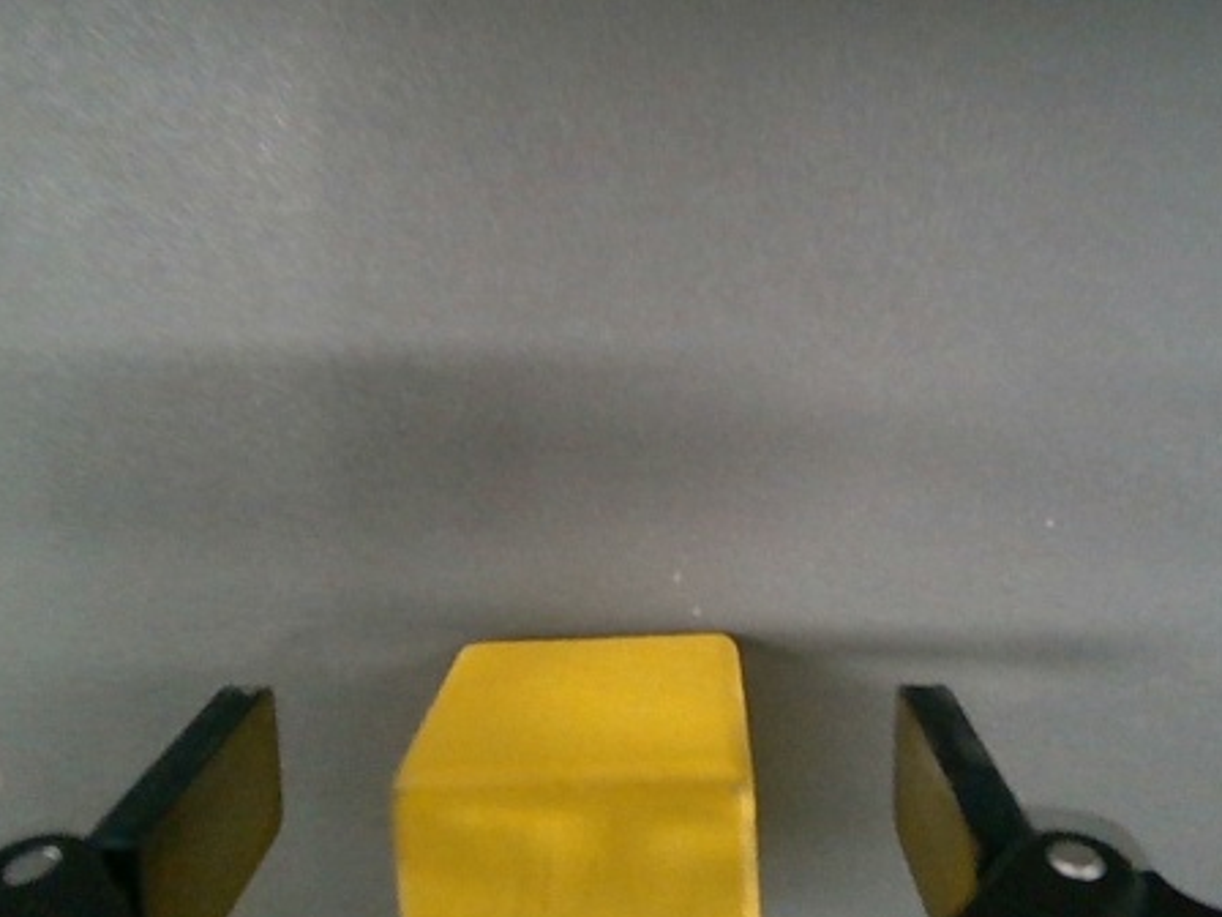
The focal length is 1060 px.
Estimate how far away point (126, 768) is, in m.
0.19
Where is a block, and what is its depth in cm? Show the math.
Position in the image: (576, 811)
Edge pixels: (393, 829), (755, 816)
Span in pixels = √((755 - 393)² + (829 - 816)²) = 362 px
True span ≈ 4.7 cm
Distance = focal length · true span / span in pixels = 1060 · 4.7 / 362 = 13.8 cm
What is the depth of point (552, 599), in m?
0.19
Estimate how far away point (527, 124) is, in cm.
18.0
